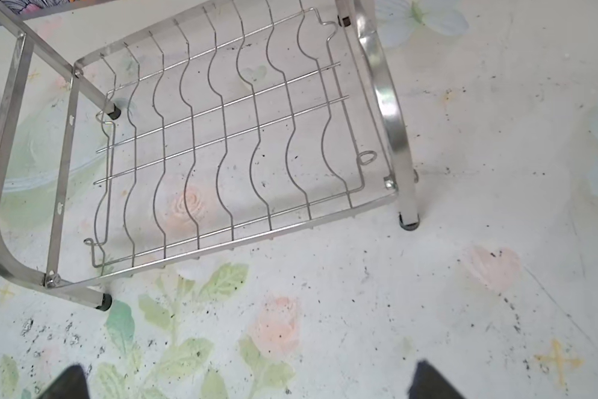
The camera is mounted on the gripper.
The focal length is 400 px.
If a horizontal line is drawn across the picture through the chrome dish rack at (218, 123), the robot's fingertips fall below it.
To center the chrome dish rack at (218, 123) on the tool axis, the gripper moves 37 millimetres to the left and 89 millimetres down.
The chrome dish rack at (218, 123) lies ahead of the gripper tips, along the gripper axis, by 355 millimetres.
